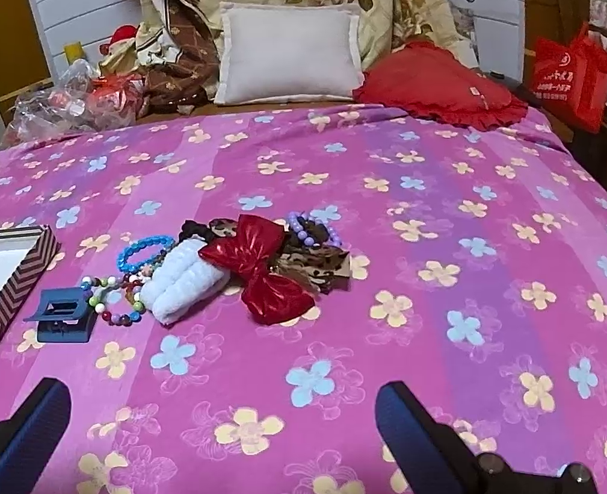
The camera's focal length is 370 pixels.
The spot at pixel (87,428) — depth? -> 22.1 centimeters
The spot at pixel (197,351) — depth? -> 28.6 centimeters
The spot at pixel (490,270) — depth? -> 35.7 centimeters
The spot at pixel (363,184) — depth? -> 49.7 centimeters
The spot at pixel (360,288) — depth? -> 34.1 centimeters
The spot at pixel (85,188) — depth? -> 53.8 centimeters
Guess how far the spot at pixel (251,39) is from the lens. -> 93.9 centimeters
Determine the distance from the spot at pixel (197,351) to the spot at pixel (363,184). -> 32.1 centimeters
